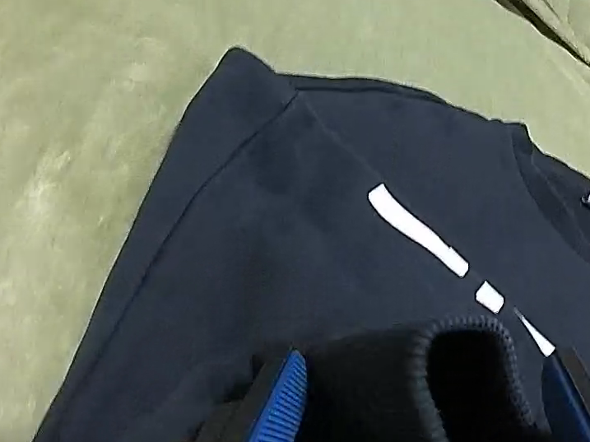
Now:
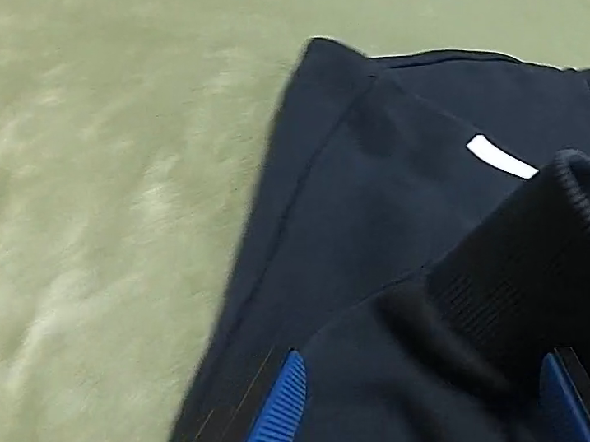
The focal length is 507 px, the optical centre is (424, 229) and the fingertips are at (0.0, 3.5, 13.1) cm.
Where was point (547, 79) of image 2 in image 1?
[471, 128]
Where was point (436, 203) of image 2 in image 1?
[319, 257]
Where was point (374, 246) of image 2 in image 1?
[248, 295]
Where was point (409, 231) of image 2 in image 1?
[286, 284]
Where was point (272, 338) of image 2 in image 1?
[128, 379]
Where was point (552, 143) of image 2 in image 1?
[458, 202]
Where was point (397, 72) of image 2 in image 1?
[313, 97]
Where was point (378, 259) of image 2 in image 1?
[249, 311]
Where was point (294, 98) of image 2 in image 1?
[197, 113]
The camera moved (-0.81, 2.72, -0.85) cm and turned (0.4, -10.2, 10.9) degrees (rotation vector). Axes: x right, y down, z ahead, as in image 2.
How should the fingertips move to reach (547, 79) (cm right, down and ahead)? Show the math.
In image 1: (471, 128)
Lens distortion: too large to triangulate
Depth by eye ≈ 31.3 cm
Right of the camera ≈ 8.0 cm
Down from the camera ≈ -9.8 cm
Offset = (right, down, depth) − fingertips = (8.0, -9.8, 31.3) − (0.0, 3.5, 13.1) = (8.0, -13.3, 18.2) cm
Between the fingers? no
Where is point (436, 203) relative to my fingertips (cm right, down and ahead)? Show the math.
In image 1: (319, 257)
Lens distortion: small
With the camera's turn undone = (319, 257) rotated by (-0.4, 10.2, -10.9) degrees = (417, 270)
Disparity in y = 270 − 203 = 67 px
Pixels from centre = 270 − 229 = 41 px
Depth = (focal length × move down − pixels from centre × move ahead) / disparity = (507 × 2.72 − 41 × (-0.85)) / 67 = (1379.04 − (-34.85)) / 67 = 1413.89 / 67 = 21.1 cm
Right of the camera = (x − centre x) × depth / focal length = (436 − 424) × 21.1 / 507 = 0.5 cm
Down from the camera = (y − centre y) × depth / focal length = (203 − 229) × 21.1 / 507 = -1.1 cm
Offset = (right, down, depth) − fingertips = (0.5, -1.1, 21.1) − (0.0, 3.5, 13.1) = (0.5, -4.6, 8.0) cm
Between the fingers? no
